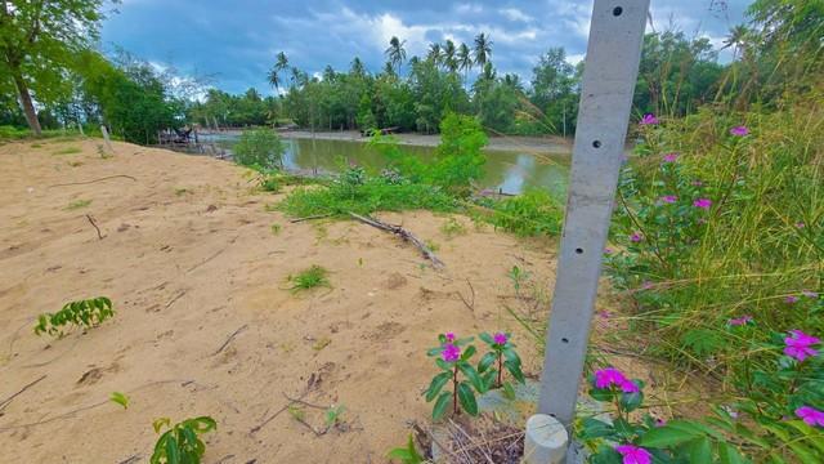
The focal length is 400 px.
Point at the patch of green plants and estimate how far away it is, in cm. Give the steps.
Location: (75, 316)
Opposite edges: (35, 328), (111, 306)
Apparent size = √((111 - 35)² + (328 - 306)²) = 79 px
Real size ≈ 44.1 cm
Distance from the camera = focal length · real size / apparent size = 400 · 44.1 / 79 = 223.3 cm
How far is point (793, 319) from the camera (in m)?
1.647
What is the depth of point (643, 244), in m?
2.138
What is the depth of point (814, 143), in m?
1.766
